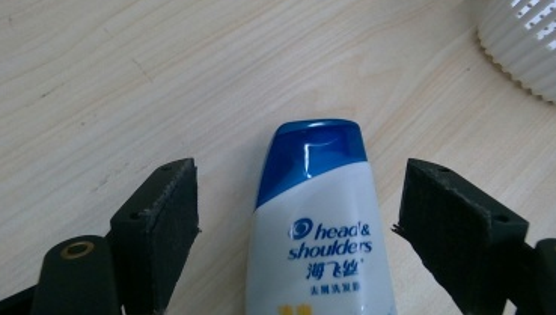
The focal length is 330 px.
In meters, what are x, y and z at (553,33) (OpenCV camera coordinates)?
(0.140, -0.063, 0.168)

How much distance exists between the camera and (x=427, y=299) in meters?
0.158

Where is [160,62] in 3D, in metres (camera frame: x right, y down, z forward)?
(-0.066, -0.053, 0.181)

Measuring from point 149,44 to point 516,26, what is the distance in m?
0.204

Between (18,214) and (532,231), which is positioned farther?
(532,231)

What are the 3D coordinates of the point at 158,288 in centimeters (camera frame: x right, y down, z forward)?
(-2.6, 2.9, 7.1)

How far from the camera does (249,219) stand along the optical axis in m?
0.160

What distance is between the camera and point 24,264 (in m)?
0.142

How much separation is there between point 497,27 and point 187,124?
18.7cm

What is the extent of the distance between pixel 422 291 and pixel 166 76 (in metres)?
0.173

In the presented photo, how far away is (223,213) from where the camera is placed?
0.523ft

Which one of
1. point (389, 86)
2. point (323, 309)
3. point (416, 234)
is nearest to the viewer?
point (416, 234)

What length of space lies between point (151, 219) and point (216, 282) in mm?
92

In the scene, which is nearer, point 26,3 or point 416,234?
point 416,234

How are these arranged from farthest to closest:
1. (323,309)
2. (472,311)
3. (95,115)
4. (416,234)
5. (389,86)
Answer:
1. (389,86)
2. (95,115)
3. (323,309)
4. (416,234)
5. (472,311)

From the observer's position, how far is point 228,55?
187 millimetres

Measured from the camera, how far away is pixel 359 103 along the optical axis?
0.188 m

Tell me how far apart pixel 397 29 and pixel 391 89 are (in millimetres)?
45

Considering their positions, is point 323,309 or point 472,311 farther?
point 323,309

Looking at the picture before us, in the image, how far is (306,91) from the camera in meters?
0.186

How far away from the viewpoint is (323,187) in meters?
0.132

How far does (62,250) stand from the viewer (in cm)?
6.4

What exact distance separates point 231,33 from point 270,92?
0.044 meters
